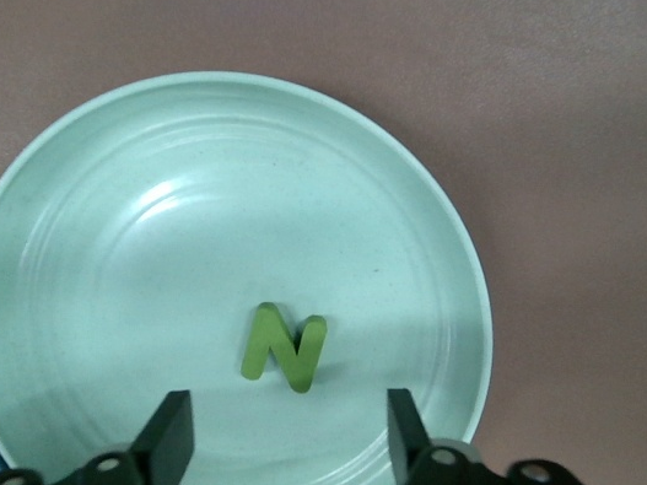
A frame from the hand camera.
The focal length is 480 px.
Q1. Give the depth of the mint plate near [86, 257] relative to the camera. (in inches) Spell it out.
A1. Eight inches.

Q2. For this image, determine the depth of point [420, 270]. (in inches) Spell it out.
A2. Seven inches.

Q3. Depth estimate for point [626, 246], please. (in inches) Spell it out.
A3. Eight inches.

